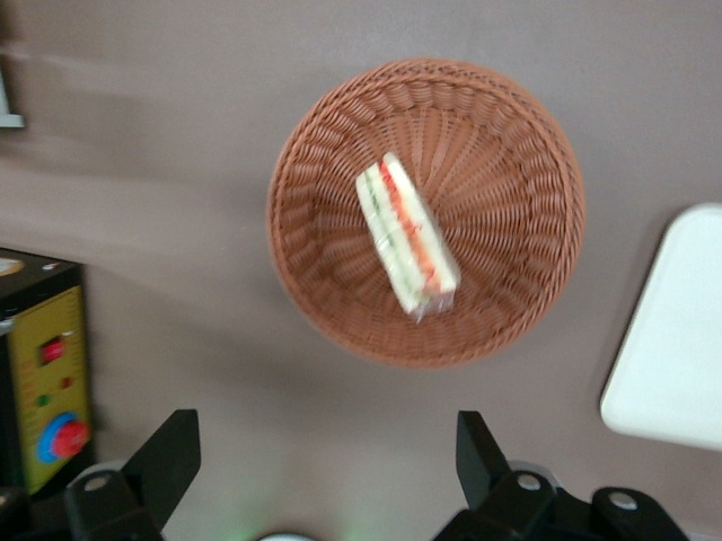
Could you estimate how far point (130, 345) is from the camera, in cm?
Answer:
55.1 cm
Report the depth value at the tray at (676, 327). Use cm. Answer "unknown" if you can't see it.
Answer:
46.7 cm
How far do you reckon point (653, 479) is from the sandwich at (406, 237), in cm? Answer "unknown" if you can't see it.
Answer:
45.9 cm
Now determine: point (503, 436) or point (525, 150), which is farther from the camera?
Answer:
point (503, 436)
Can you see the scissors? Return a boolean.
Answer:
false
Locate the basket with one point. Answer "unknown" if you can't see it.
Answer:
(514, 170)
